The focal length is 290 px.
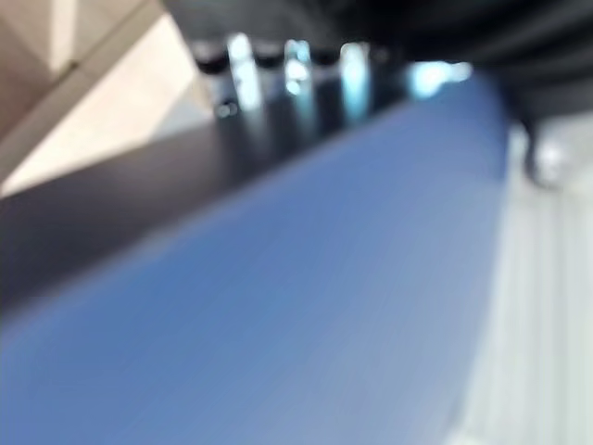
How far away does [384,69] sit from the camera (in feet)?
0.27

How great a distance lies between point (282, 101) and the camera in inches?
2.96

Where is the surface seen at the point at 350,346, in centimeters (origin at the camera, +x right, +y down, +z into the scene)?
(1.1, 2.5, 6.9)

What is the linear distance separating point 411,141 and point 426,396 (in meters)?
0.08

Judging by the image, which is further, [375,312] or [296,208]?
[375,312]

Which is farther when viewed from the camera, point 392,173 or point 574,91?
point 574,91

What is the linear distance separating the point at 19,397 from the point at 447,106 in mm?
98

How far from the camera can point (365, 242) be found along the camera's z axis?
0.206ft

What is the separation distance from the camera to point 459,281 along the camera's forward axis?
9.3cm

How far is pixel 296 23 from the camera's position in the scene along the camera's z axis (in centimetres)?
8.1

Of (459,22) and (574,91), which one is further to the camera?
(574,91)

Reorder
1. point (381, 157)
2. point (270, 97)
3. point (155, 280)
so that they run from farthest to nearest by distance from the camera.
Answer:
point (270, 97), point (381, 157), point (155, 280)

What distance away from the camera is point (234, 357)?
0.04 metres

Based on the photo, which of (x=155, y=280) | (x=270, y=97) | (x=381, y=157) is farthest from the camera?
(x=270, y=97)

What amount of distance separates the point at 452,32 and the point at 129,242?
87 mm

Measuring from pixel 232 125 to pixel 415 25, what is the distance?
0.06 meters

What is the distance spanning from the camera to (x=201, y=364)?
4.1 centimetres

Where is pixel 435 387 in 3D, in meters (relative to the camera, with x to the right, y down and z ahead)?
(0.043, 0.048, 0.095)

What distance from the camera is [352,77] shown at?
0.08 meters

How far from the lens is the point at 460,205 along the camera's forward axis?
3.34 inches

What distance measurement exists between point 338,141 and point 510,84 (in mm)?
72

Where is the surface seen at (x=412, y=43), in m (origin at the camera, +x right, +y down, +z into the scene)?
(0.030, -0.053, 0.079)
